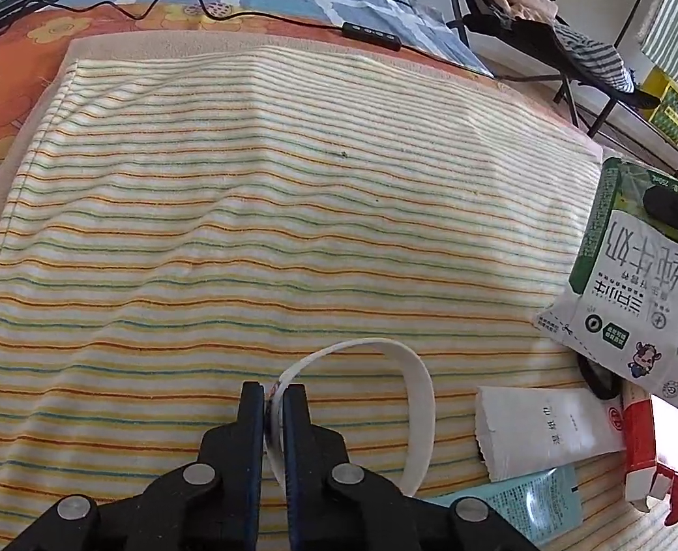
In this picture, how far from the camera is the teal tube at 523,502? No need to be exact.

13cm

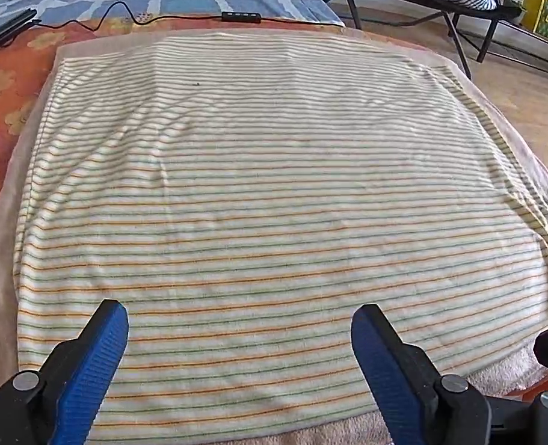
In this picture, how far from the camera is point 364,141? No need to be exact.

37cm

